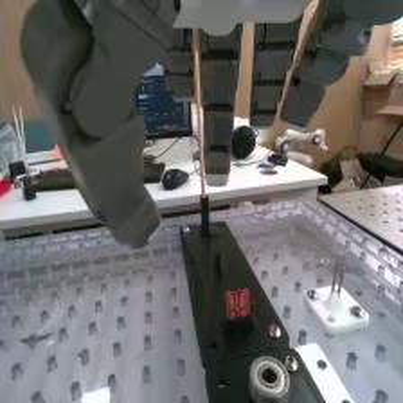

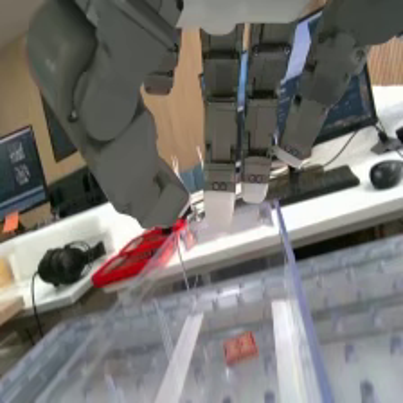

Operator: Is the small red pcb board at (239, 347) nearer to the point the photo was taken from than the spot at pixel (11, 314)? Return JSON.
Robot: {"result": true}
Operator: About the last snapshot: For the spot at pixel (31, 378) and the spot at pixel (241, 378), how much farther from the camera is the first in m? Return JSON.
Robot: {"result_m": 0.081}
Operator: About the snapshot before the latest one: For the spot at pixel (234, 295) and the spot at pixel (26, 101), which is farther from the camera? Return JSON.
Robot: {"result": "spot at pixel (26, 101)"}
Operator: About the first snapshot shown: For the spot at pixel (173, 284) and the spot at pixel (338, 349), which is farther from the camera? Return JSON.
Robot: {"result": "spot at pixel (173, 284)"}
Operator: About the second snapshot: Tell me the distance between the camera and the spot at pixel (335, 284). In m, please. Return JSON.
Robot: {"result_m": 0.206}
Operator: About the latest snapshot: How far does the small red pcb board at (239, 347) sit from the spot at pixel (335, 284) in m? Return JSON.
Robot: {"result_m": 0.092}
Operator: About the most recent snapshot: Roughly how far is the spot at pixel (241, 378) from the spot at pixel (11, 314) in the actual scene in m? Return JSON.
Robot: {"result_m": 0.751}
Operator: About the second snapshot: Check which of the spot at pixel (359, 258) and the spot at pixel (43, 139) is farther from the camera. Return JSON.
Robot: {"result": "spot at pixel (43, 139)"}
